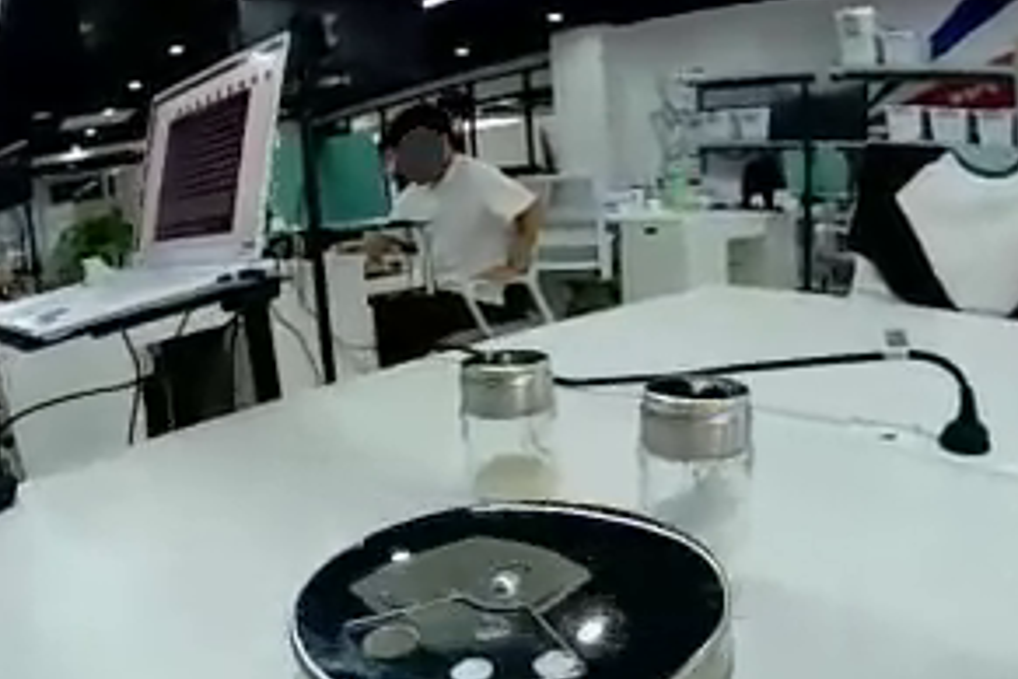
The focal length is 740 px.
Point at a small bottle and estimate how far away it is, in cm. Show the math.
Position in the image: (505, 379)
Edges: (464, 427), (555, 423)
Span in pixels = sqrt((555 - 464)^2 + (427 - 423)^2) = 91 px
Real span ≈ 4.2 cm
Depth = focal length * real span / span in pixels = 740 * 4.2 / 91 = 34.2 cm
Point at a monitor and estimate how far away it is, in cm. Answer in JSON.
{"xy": [208, 152], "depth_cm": 73.0}
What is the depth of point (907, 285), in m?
1.066
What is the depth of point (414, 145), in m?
2.362
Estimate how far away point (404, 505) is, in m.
0.413
